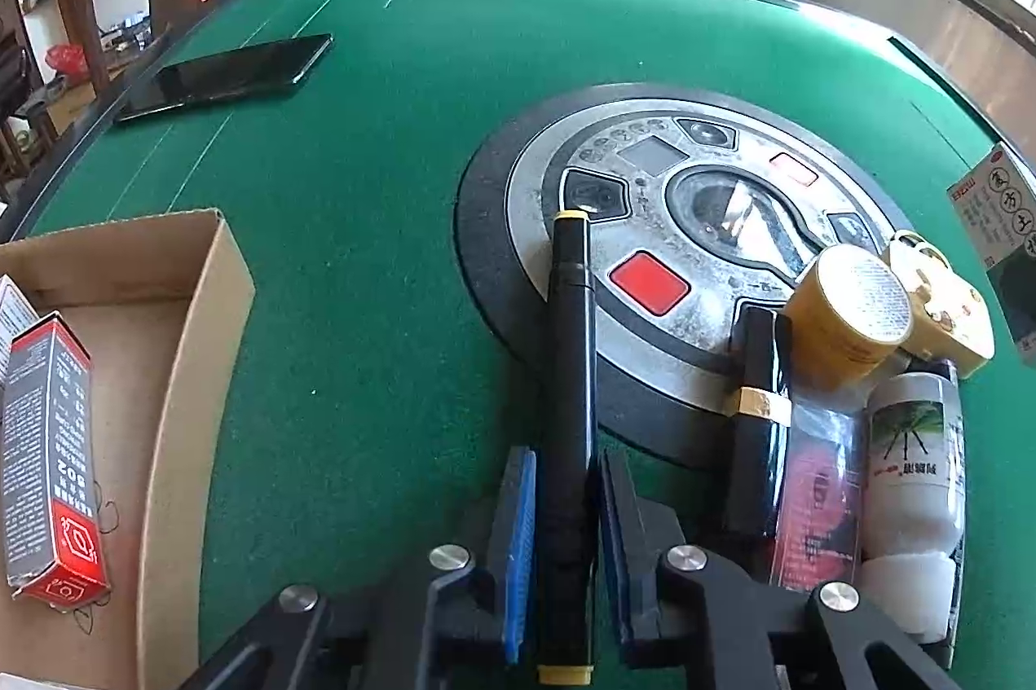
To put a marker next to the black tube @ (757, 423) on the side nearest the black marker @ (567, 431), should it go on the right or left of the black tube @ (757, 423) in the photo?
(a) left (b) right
(a)
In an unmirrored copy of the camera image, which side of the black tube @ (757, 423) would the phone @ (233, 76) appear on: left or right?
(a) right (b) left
(b)
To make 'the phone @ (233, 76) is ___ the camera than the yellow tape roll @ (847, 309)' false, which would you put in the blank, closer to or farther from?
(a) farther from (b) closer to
(b)
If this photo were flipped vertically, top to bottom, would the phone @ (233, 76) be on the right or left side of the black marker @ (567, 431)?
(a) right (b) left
(b)
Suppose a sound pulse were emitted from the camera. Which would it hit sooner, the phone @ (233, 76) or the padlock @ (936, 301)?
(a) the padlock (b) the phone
(a)
